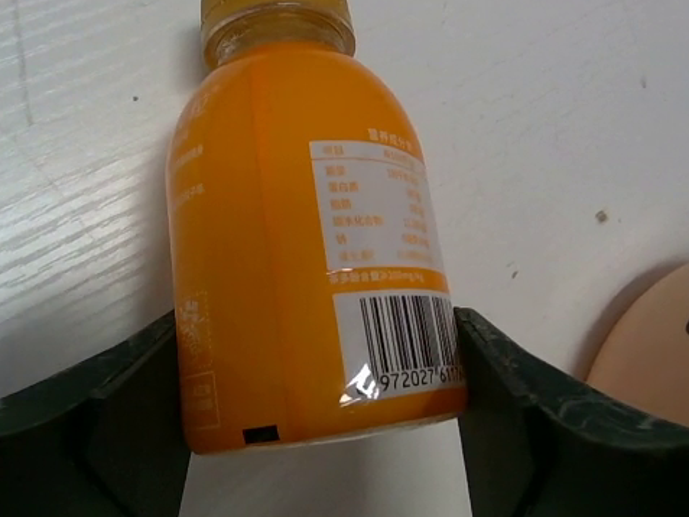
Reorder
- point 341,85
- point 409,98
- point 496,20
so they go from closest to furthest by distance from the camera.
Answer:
point 341,85 → point 409,98 → point 496,20

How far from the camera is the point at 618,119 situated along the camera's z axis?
0.25 m

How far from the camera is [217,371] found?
0.346 feet

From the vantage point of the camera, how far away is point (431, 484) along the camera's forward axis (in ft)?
0.60

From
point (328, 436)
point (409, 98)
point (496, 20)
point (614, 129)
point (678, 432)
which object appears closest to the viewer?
point (678, 432)

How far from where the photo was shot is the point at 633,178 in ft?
0.81

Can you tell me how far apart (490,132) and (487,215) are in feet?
0.11

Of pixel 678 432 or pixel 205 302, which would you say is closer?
pixel 678 432

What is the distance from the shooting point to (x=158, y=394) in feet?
0.36

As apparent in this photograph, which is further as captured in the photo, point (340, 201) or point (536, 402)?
point (340, 201)

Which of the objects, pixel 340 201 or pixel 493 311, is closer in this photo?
pixel 340 201

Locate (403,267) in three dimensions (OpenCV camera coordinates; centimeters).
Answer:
(1.2, 0.2, 11.4)

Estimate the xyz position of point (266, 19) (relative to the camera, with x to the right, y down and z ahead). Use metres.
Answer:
(-0.019, -0.057, 0.135)

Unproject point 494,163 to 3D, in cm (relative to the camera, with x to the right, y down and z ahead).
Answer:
(5.6, -3.5, 21.1)

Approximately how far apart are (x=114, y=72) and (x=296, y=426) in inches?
4.34

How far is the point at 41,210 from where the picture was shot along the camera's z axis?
14.2 cm

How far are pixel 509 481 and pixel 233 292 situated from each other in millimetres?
59

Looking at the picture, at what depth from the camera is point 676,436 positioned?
2.56 inches

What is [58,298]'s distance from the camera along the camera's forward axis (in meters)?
0.14

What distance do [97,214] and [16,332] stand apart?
0.114ft

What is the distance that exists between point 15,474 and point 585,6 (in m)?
0.27

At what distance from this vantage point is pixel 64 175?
0.475ft

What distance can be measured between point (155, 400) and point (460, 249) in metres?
0.12
